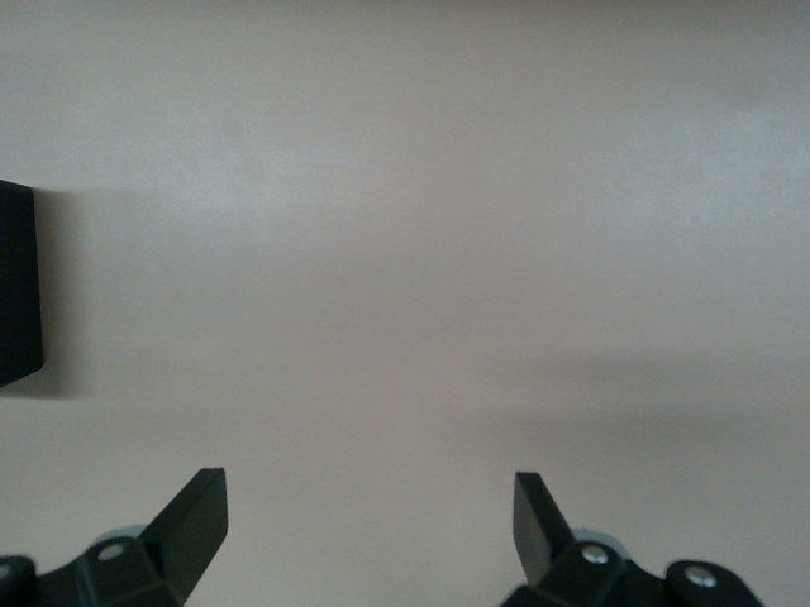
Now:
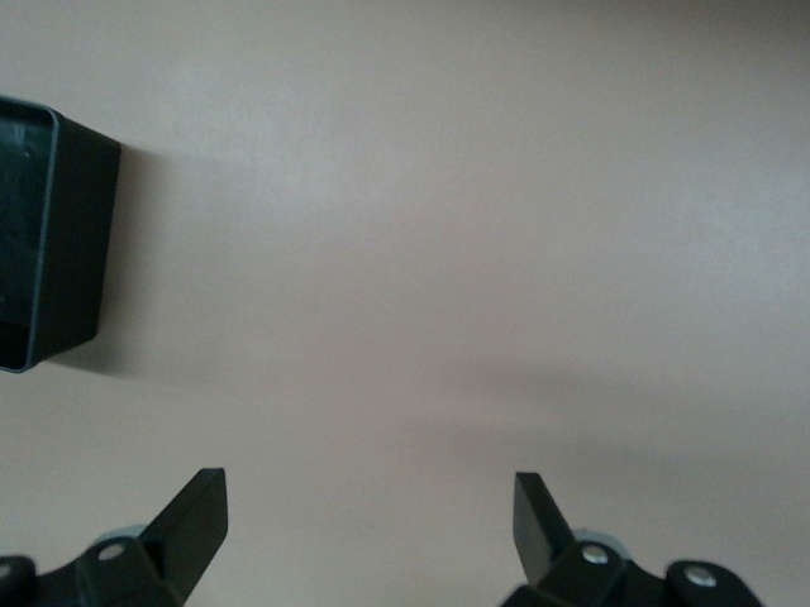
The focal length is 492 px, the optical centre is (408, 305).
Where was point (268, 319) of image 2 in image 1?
[194, 324]
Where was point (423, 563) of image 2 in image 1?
[372, 523]
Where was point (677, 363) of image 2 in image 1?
[564, 304]
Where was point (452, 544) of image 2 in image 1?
[395, 502]
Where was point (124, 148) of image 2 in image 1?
[36, 192]
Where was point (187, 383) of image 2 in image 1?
[132, 394]
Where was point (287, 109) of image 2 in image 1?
[178, 134]
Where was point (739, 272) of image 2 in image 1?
[603, 214]
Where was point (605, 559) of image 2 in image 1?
on the gripper
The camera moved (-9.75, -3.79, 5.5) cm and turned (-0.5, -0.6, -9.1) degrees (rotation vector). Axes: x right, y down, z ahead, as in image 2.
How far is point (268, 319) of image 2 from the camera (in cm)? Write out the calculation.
Same point in image 1: (194, 324)
Lens distortion: small
Without the rotation = (194, 324) rotated by (0.5, 0.6, 9.1) degrees = (200, 286)
Shift in x = 200 - 268 = -68 px
Pixels from centre = 200 - 408 = -208 px
Depth = (focal length × move right - pixels from centre × move ahead) / shift = (492 × (-9.75) - (-208) × 5.5) / (-68) = (-4797 - (-1144)) / (-68) = -3653 / (-68) = 53.7 cm
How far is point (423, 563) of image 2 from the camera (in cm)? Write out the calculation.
Same point in image 1: (372, 523)
Lens distortion: small
Without the rotation = (372, 523) rotated by (0.5, 0.6, 9.1) degrees = (344, 510)
Shift in x = 344 - 423 = -79 px
Pixels from centre = 344 - 408 = -64 px
Depth = (focal length × move right - pixels from centre × move ahead) / shift = (492 × (-9.75) - (-64) × 5.5) / (-79) = (-4797 - (-352)) / (-79) = -4445 / (-79) = 56.3 cm
